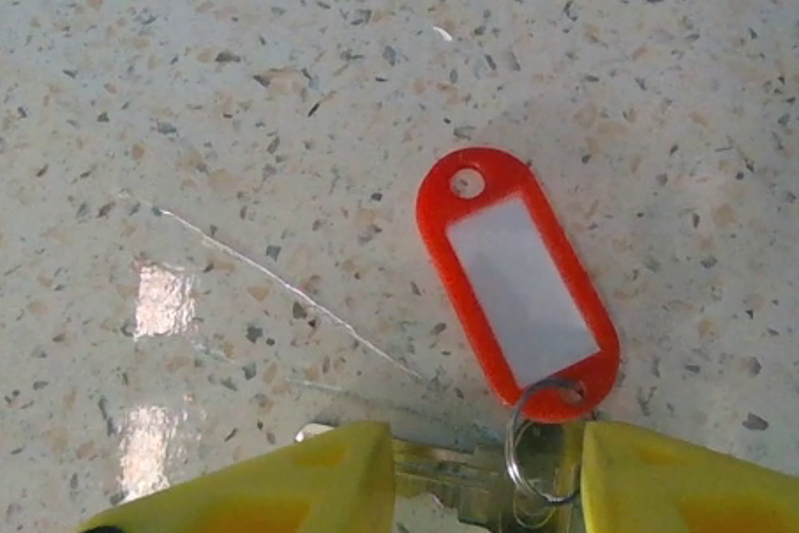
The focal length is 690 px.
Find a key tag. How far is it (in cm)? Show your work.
Location: (531, 311)
Edge pixels: (457, 314), (576, 255)
Span in the image = √((576 − 457)² + (314 − 255)²) = 133 px
Physical span ≈ 2.2 cm
Depth = focal length × physical span ÷ span in the image = 690 × 2.2 ÷ 133 = 11.4 cm
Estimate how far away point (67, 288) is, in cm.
11.8
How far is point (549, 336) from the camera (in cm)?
11.3
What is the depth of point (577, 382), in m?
0.110
